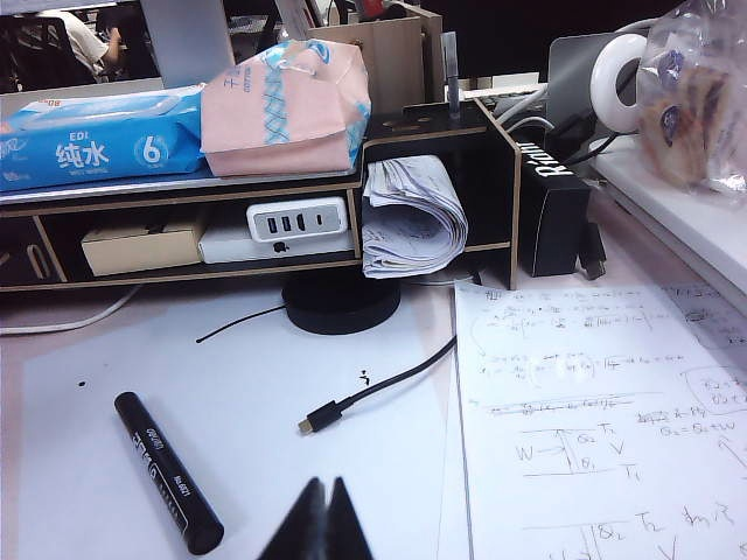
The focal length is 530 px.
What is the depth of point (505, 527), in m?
0.26
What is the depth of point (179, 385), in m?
0.38
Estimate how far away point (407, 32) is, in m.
0.55
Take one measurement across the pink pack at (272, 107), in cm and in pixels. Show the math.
Physical span ≈ 13.9 cm
Endpoints: (202, 109), (369, 105)
Apparent span = √((369 - 202)² + (109 - 105)²) = 167 px
